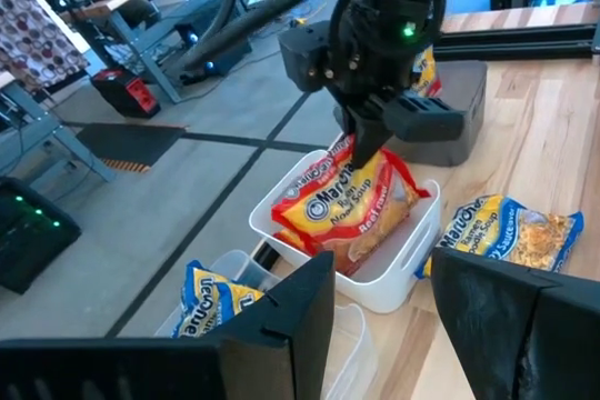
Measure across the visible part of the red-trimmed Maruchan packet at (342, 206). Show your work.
Actual span ~ 14.1 cm
Opposite edges: (302, 248), (394, 154)
Span in the image = sqrt((394 - 302)**2 + (248 - 154)**2) = 132 px
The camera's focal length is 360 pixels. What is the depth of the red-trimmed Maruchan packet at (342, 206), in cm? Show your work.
Depth = focal length * actual span / span in the image = 360 * 14.1 / 132 = 38.5 cm
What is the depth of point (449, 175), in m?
0.49
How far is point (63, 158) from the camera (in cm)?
231.4
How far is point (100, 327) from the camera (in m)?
1.54
